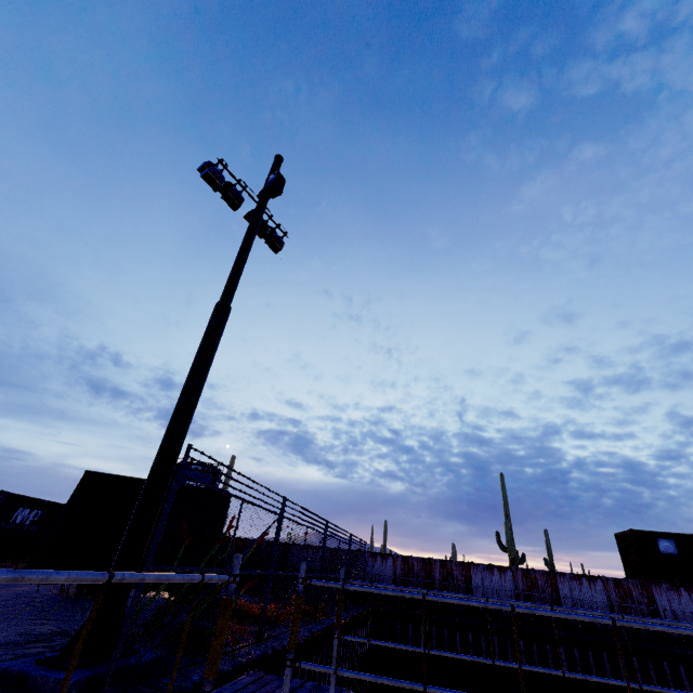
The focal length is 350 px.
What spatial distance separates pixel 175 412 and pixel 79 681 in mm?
3290

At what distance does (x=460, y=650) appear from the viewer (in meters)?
14.5

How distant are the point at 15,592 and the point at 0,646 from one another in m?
5.65

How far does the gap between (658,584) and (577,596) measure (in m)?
3.66

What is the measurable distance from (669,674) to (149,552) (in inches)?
768

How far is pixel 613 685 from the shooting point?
1311 centimetres

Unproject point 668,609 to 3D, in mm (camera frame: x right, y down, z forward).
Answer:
(14555, 11865, 15656)

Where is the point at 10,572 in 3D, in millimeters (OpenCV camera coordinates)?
(-937, 629, 966)

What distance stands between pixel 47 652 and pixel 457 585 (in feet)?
60.2

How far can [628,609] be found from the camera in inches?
627

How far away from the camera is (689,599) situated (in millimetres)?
15688

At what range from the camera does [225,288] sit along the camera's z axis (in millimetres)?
7434

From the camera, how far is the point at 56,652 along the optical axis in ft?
14.4

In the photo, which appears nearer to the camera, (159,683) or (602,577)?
(159,683)

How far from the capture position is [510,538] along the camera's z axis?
27.0 m

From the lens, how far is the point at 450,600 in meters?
2.54

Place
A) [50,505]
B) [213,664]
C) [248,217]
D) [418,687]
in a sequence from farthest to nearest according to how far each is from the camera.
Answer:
[50,505] → [248,217] → [418,687] → [213,664]

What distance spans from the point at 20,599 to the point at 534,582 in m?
20.0

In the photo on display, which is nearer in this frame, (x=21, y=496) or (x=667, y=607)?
(x=21, y=496)

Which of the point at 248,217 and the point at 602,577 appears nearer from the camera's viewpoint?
the point at 248,217

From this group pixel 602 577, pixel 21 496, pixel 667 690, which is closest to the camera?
pixel 667 690

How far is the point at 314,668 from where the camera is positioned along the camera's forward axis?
249 cm

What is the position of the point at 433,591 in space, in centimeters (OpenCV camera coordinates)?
(95, 268, 379)
